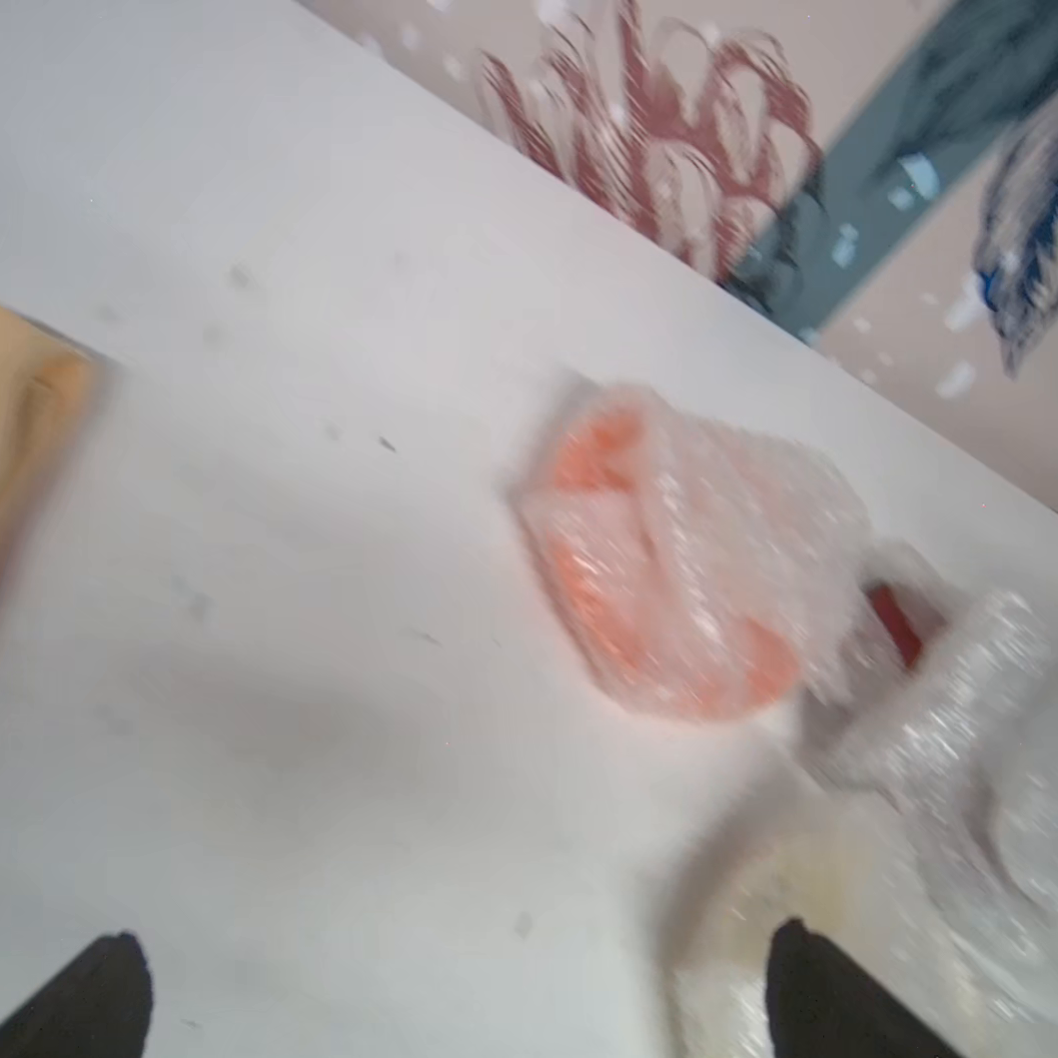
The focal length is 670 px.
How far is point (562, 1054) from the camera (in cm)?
22.7
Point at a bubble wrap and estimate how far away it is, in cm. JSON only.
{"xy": [701, 530], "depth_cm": 27.4}
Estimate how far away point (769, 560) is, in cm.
29.1
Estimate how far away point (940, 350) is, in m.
0.486
